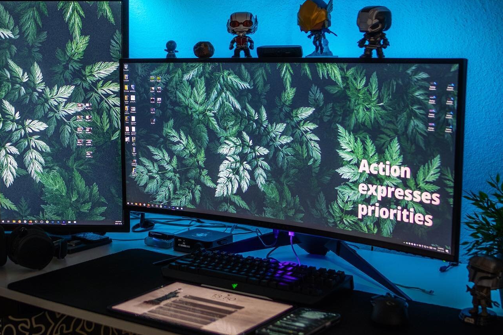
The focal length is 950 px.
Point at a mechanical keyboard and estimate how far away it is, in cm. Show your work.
Pixel: (259, 277)
Opposite edges: (165, 265), (353, 287)
Size in the image = sqrt((353 - 165)**2 + (287 - 265)**2) = 189 px
Real size ~ 34.9 cm
Depth = focal length * real size / size in the image = 950 * 34.9 / 189 = 175.4 cm
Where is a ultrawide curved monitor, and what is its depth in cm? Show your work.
Pixel: (302, 146)
Opposite edges: (123, 126), (461, 163)
Size in the image = sqrt((461 - 123)**2 + (163 - 126)**2) = 340 px
Real size ~ 66.7 cm
Depth = focal length * real size / size in the image = 950 * 66.7 / 340 = 186.4 cm
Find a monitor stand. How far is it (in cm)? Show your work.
Pixel: (318, 250)
Opposite edges: (214, 248), (410, 297)
Size in the image = sqrt((410 - 214)**2 + (297 - 248)**2) = 202 px
Real size ~ 43.2 cm
Depth = focal length * real size / size in the image = 950 * 43.2 / 202 = 203.2 cm
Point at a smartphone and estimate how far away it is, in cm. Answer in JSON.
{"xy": [297, 326], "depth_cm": 158.2}
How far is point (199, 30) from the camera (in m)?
2.383
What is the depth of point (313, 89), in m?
1.847
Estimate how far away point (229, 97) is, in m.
1.964
